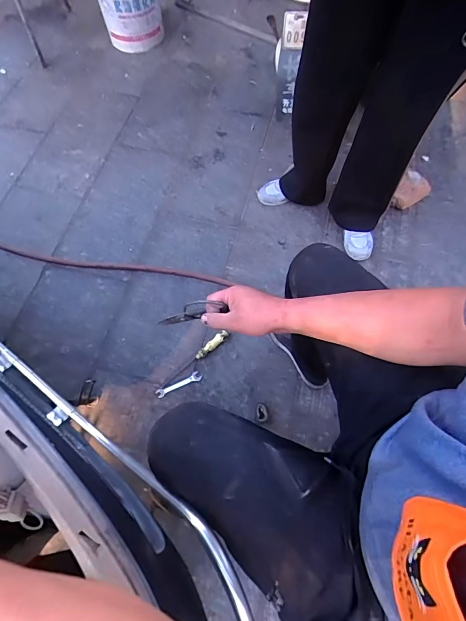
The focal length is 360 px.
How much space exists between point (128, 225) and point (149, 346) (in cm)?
50.4

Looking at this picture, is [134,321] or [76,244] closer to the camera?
[134,321]

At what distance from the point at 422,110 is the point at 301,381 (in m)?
0.753

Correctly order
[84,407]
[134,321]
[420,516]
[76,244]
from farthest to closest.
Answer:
[76,244]
[134,321]
[84,407]
[420,516]

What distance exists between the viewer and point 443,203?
138.9 centimetres

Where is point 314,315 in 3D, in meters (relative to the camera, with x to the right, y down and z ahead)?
(0.119, 0.007, 0.517)

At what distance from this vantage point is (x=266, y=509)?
0.455 metres

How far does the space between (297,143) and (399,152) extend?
1.222ft

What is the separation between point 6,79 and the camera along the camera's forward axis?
5.908ft

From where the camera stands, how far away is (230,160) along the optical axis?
151.6 centimetres

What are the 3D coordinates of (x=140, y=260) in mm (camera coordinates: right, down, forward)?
(-325, -177, 1250)

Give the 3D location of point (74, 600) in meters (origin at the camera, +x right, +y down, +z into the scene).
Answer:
(-0.098, 0.178, 0.220)

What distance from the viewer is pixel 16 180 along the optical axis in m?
1.432

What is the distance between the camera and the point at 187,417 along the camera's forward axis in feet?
1.646

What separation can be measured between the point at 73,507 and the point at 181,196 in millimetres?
1266

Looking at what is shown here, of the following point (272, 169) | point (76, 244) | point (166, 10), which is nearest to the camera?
point (76, 244)

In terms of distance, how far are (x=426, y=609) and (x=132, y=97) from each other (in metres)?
1.991

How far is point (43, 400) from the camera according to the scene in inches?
31.94

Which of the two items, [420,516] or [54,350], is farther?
[54,350]

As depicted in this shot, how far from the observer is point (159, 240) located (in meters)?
1.297

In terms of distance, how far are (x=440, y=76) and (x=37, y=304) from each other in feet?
4.146

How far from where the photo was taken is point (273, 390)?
1.055 metres

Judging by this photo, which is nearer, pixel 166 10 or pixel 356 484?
pixel 356 484
